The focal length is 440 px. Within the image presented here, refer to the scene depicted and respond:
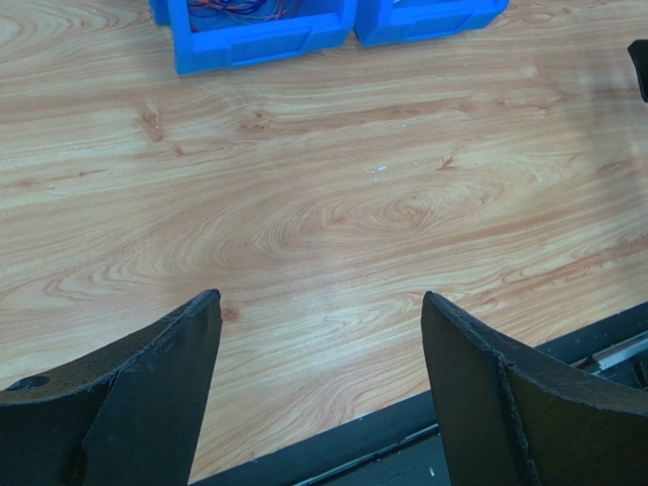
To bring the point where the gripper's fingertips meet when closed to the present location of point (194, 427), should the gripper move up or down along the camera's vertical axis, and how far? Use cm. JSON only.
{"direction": "down", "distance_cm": 3.1}

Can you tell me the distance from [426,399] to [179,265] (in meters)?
0.25

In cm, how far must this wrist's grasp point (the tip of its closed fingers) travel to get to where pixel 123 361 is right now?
7.6

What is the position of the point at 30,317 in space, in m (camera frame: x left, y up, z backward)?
(0.212, -0.054, -0.312)

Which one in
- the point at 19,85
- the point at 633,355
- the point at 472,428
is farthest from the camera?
the point at 633,355

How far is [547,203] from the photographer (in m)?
0.48

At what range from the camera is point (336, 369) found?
14.82 inches

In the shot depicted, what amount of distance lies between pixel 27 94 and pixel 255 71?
0.602 feet

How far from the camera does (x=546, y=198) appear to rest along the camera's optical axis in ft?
1.58

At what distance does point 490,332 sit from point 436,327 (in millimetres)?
23

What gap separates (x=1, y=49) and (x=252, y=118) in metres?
0.20

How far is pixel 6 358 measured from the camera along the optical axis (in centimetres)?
30.3

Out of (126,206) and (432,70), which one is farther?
(432,70)

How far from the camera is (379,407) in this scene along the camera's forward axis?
0.38m

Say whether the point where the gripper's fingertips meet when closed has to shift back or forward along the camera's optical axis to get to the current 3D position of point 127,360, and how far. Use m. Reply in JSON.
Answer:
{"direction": "back", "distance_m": 0.065}

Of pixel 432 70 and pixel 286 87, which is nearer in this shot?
pixel 286 87

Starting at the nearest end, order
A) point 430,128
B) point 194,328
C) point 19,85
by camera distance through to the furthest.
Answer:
point 194,328 → point 19,85 → point 430,128

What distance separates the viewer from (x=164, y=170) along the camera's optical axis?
35.9 cm

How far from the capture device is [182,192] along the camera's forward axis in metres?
0.36

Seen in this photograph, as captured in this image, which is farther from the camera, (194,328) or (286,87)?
(286,87)

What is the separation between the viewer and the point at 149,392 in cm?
8.7

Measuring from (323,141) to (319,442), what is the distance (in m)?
0.27

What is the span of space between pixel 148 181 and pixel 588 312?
46.7cm

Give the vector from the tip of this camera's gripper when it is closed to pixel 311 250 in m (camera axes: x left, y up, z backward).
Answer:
(0.010, 0.013, -0.238)

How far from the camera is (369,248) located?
40.5 cm

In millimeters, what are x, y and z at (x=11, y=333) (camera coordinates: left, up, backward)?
(222, -64, -307)

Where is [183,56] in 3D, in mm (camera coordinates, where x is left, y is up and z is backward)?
(106, 141, -329)
